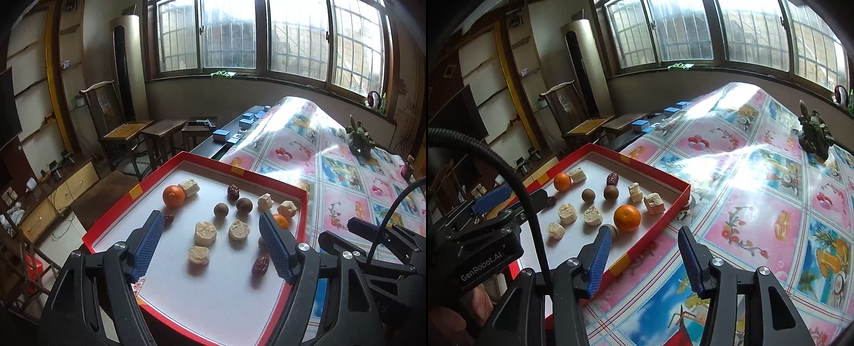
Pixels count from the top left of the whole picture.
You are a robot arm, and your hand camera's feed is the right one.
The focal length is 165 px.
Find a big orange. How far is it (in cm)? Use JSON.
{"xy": [627, 217], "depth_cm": 19.0}
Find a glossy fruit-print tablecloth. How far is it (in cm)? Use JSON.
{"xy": [761, 213], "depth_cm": 18.8}
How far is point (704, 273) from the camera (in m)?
0.069
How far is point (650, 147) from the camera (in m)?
0.337
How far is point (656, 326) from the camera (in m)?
0.122
